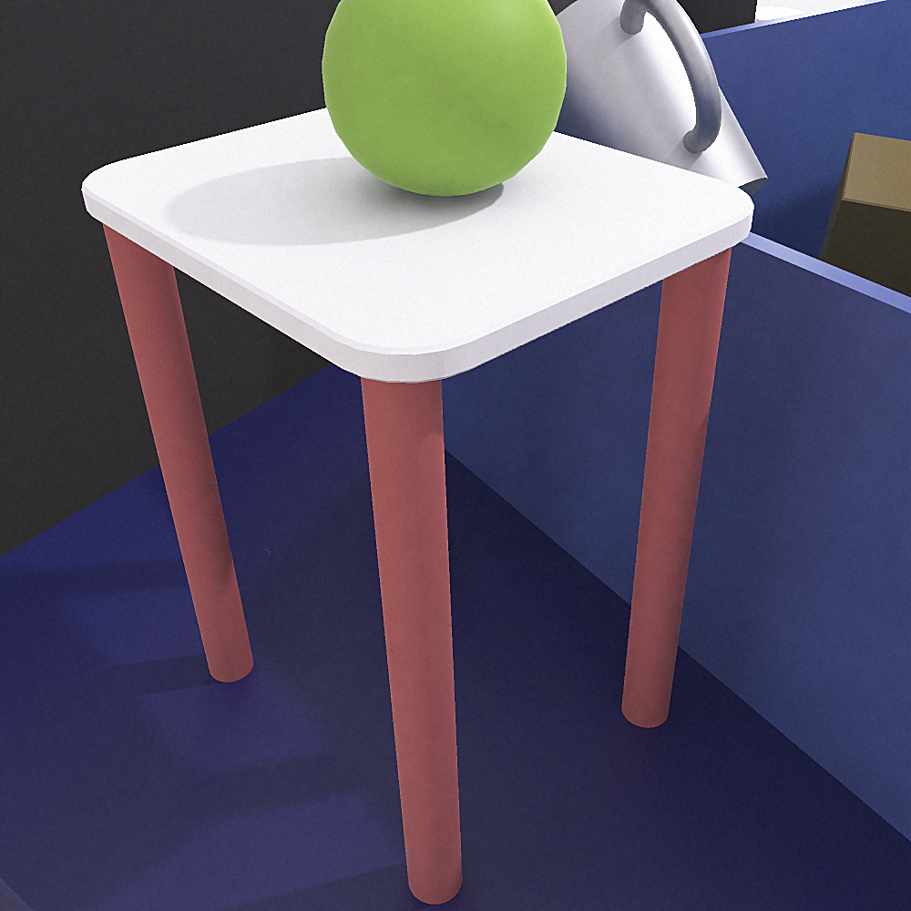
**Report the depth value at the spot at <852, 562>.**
304 millimetres

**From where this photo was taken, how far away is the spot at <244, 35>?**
678 millimetres

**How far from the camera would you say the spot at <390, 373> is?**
199 millimetres

